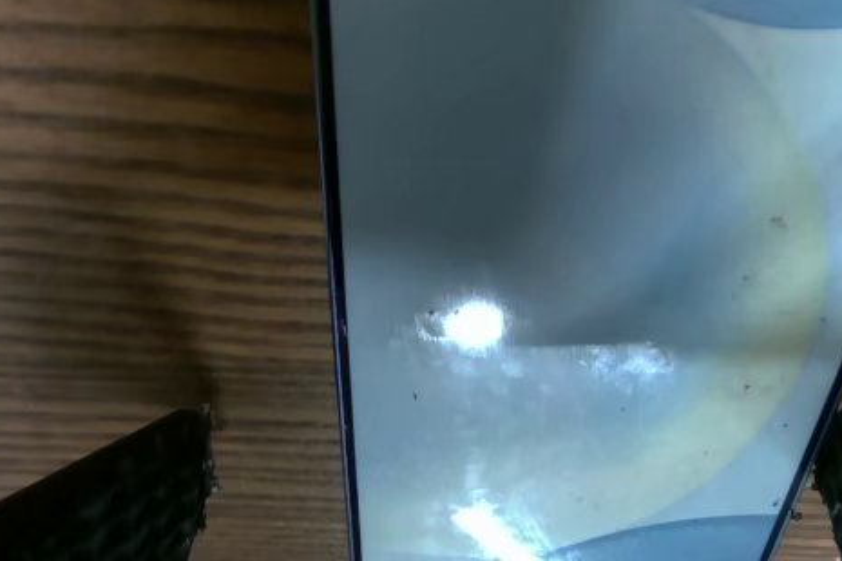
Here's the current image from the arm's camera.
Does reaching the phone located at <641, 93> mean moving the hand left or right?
right
